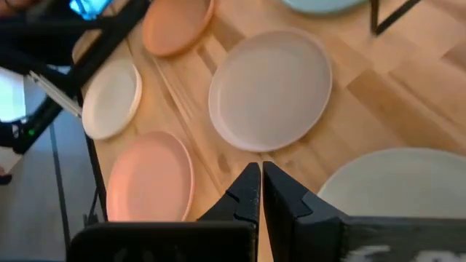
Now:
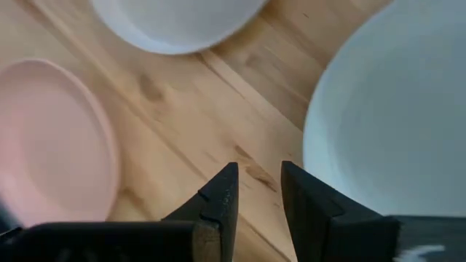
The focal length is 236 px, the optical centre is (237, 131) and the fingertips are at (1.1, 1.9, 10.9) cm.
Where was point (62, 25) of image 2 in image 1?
[185, 116]
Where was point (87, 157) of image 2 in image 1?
[169, 195]
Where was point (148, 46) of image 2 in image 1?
[232, 140]
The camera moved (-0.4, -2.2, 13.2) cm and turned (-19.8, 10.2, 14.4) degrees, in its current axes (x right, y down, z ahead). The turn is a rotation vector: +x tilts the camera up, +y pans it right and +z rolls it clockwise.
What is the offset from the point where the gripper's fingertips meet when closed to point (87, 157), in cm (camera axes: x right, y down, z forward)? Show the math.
Match in image 1: (169, 195)
Lens distortion: small
Corrected for the turn = (169, 195) rotated by (19.8, -10.2, -14.4) degrees = (134, 134)
Disparity in x = 134 - 87 = 47 px
Pixels from centre = 134 - 237 = -103 px
Depth = (focal length * move right - pixels from centre * move ahead) / disparity = (236 * (-0.4) - (-103) * 13.2) / 47 = (-94.4 - (-1359.6)) / 47 = 1265.2 / 47 = 26.9 cm
Right of the camera ≈ -17.3 cm
Down from the camera ≈ 3.0 cm
From the fingertips = (right, down, depth) - fingertips = (-17.3, 3.0, 26.9) - (1.1, 1.9, 10.9) = (-18.4, 1.1, 16.0) cm
Between the fingers? no
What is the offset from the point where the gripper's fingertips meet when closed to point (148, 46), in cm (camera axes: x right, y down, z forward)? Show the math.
Match in image 1: (232, 140)
Lens distortion: small
Corrected for the turn = (232, 140) rotated by (19.8, -10.2, -14.4) degrees = (180, 63)
Disparity in x = 180 - 148 = 32 px
Pixels from centre = 180 - 237 = -57 px
Depth = (focal length * move right - pixels from centre * move ahead) / disparity = (236 * (-0.4) - (-57) * 13.2) / 32 = (-94.4 - (-752.4)) / 32 = 658 / 32 = 20.6 cm
Right of the camera = (x - centre x) * depth / focal length = (148 - 237) * 20.6 / 236 = -7.8 cm
Down from the camera = (y - centre y) * depth / focal length = (46 - 131) * 20.6 / 236 = -7.4 cm
From the fingertips = (right, down, depth) - fingertips = (-7.8, -7.4, 20.6) - (1.1, 1.9, 10.9) = (-8.9, -9.3, 9.7) cm
Between the fingers? no
